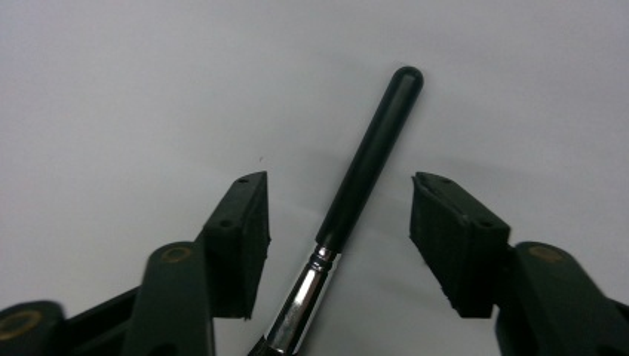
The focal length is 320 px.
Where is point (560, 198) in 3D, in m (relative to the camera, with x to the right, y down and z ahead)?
(0.094, 0.008, 0.122)

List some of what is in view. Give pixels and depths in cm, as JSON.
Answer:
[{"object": "brush", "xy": [356, 193], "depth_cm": 12.1}]

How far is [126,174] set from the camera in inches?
5.46

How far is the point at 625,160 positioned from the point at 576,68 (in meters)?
0.039

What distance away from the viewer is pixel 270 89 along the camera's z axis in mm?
130

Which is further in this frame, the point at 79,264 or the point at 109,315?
the point at 79,264

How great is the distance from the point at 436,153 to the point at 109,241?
144 mm

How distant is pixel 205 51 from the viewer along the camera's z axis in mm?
132

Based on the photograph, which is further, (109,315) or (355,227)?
(355,227)

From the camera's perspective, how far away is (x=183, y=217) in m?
0.138

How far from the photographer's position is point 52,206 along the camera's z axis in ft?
0.470

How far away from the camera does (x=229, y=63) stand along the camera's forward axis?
0.131 metres

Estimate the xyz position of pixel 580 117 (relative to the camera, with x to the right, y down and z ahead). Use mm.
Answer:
(99, -22, 119)

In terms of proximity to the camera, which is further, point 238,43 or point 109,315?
point 238,43

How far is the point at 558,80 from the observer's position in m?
0.119

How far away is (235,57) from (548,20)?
11.9 cm

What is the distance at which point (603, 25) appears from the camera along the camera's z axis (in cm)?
11.6

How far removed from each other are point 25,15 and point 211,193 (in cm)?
11.1
